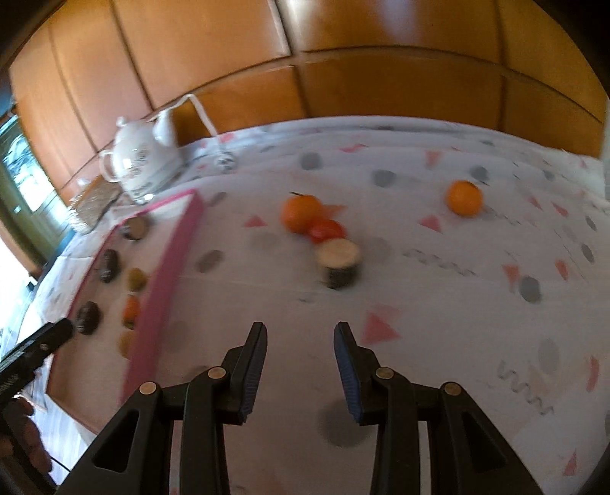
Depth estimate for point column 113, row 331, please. 189mm.
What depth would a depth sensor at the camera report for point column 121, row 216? 389mm.
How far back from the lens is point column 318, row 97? 351mm.
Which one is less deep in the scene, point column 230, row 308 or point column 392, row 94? Point column 230, row 308.
